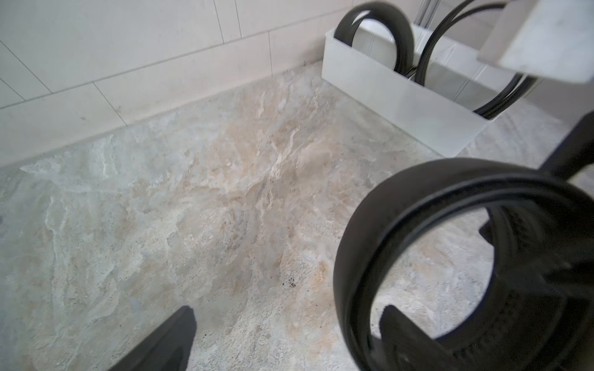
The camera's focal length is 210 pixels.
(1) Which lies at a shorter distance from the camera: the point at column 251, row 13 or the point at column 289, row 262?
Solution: The point at column 289, row 262
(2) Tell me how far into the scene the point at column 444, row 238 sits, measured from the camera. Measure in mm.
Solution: Approximately 281 mm
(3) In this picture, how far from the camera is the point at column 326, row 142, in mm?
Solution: Approximately 365 mm
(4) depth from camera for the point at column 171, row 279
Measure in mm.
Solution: Approximately 263 mm
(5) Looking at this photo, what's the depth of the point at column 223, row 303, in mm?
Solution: Approximately 249 mm
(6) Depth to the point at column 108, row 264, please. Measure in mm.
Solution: Approximately 273 mm
